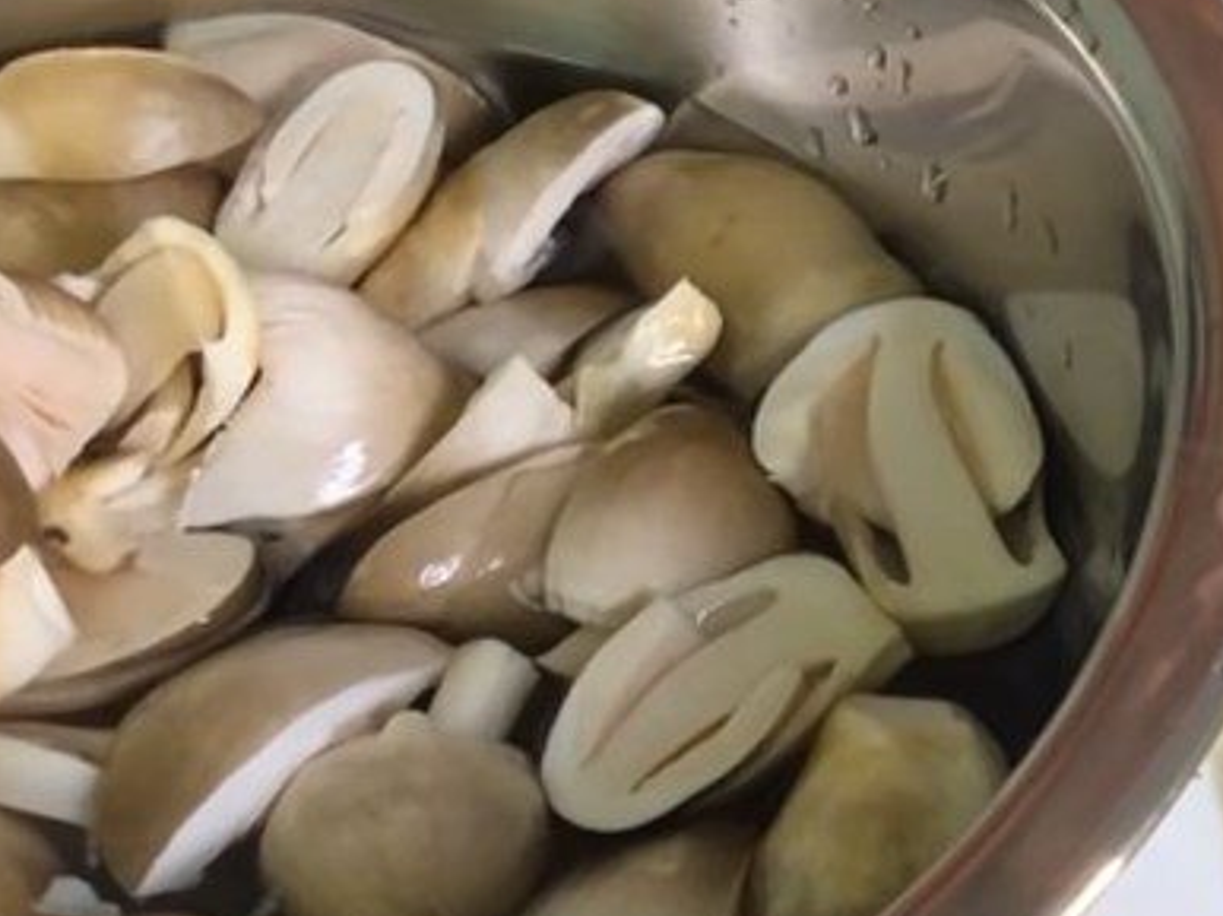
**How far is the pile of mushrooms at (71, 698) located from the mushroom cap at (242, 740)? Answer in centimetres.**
It comes to 2.8 centimetres.

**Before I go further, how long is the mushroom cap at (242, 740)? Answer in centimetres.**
Approximately 3.9 centimetres.

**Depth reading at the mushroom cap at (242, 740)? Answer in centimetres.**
Roughly 53.3 centimetres from the viewpoint.

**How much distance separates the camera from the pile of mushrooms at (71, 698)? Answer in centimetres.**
The pile of mushrooms at (71, 698) sits about 55.5 centimetres away.

